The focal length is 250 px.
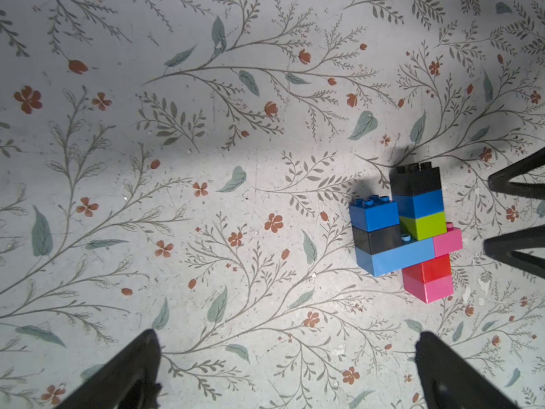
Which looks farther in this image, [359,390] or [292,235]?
[359,390]

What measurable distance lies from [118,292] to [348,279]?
19.9 cm

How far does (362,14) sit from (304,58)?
0.230 feet

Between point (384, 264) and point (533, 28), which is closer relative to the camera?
point (384, 264)

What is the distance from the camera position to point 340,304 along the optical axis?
0.790 feet

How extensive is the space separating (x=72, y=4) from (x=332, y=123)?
0.696ft

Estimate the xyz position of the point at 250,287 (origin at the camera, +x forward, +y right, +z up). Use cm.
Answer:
(22.7, -1.8, -7.0)

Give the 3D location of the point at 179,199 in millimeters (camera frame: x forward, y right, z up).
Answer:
(213, -75, 4)

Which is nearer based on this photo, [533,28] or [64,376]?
[64,376]

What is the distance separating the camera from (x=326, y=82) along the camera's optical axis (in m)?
0.223

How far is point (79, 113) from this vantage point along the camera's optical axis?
0.199 meters

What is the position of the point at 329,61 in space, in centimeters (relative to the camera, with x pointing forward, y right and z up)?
(22.2, 5.3, 12.2)

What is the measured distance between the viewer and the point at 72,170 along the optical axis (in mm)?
201

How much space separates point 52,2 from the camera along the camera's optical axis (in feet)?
0.628

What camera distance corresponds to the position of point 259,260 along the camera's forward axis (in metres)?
0.226

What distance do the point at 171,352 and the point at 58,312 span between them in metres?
0.089

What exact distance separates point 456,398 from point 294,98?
21.0 centimetres

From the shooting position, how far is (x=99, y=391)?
2.71 inches

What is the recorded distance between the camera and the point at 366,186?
236mm

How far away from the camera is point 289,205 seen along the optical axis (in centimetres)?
22.7

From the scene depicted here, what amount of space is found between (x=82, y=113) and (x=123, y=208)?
7.1 cm
